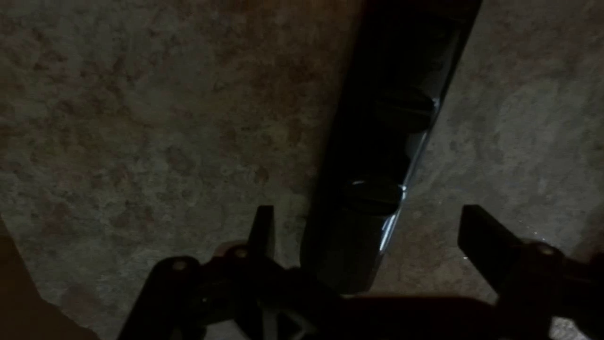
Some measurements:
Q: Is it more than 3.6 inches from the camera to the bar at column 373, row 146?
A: Yes.
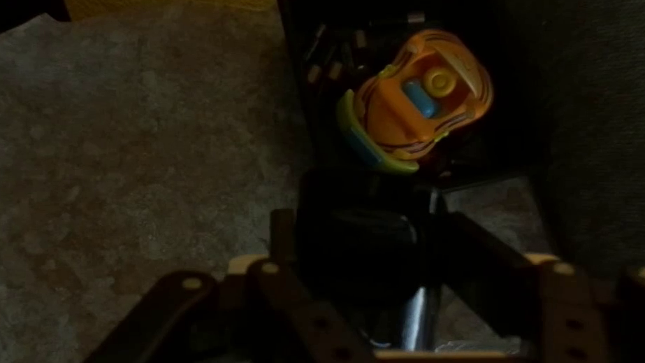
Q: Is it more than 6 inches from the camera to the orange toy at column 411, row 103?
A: Yes.
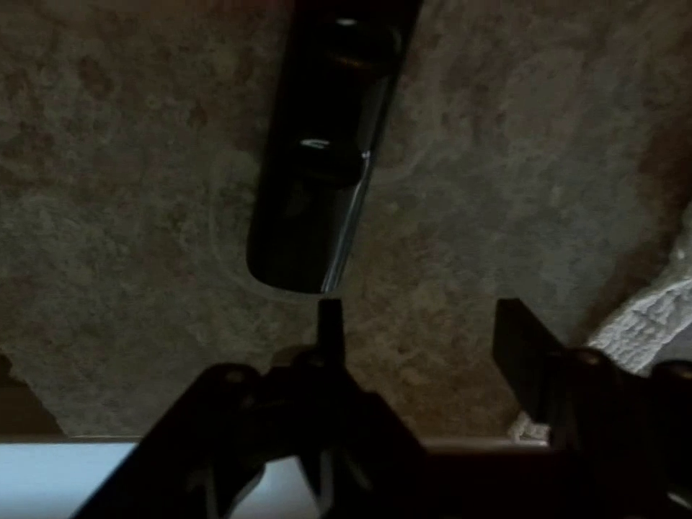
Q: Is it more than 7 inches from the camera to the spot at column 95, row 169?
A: Yes.
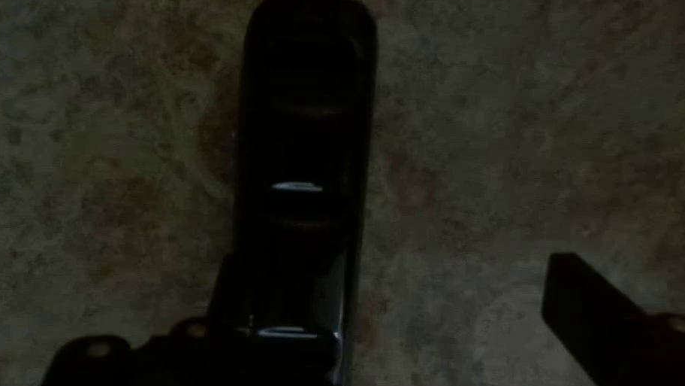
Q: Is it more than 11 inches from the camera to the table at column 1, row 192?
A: No.
